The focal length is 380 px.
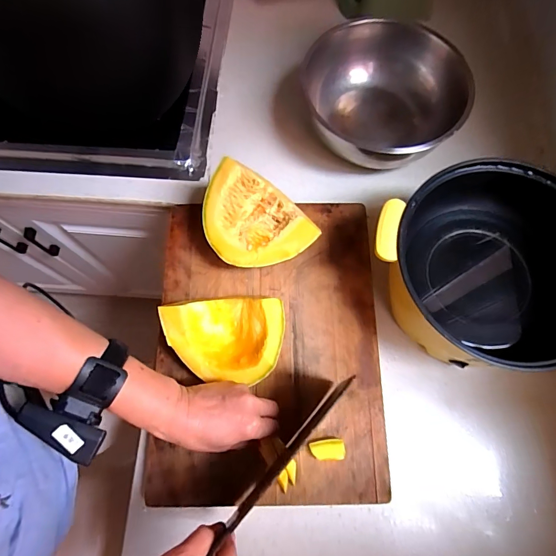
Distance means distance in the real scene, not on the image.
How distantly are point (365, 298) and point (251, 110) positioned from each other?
354 mm

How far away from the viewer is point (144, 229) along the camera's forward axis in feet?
2.234

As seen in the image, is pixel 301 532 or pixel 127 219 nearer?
pixel 301 532

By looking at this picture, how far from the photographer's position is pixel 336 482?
426mm

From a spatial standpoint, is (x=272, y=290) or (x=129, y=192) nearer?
(x=272, y=290)

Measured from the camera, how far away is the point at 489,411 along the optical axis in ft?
1.560

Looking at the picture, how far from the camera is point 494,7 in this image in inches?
29.05

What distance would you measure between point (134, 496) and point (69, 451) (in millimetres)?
167

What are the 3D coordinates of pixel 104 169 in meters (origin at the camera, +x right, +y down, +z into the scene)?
(-0.259, -0.163, 0.568)

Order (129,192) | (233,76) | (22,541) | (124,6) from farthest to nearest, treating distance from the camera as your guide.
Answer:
(124,6) > (233,76) > (129,192) > (22,541)

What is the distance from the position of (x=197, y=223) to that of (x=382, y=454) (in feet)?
1.226

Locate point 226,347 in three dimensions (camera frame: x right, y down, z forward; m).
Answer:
(-0.061, 0.082, 0.448)

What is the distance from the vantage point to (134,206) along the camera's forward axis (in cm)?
57.5

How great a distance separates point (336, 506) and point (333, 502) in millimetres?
18

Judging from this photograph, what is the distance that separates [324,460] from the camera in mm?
429

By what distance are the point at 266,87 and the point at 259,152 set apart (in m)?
0.115

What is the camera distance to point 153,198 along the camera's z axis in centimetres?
55.9

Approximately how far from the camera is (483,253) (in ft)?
1.573

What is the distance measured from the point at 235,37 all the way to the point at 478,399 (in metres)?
0.671

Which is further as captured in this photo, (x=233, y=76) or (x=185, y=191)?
(x=233, y=76)

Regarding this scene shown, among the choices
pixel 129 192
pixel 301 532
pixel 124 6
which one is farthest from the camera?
pixel 124 6

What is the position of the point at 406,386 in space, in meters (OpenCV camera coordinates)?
(0.164, 0.138, 0.484)

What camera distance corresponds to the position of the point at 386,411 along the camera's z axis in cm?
47.9
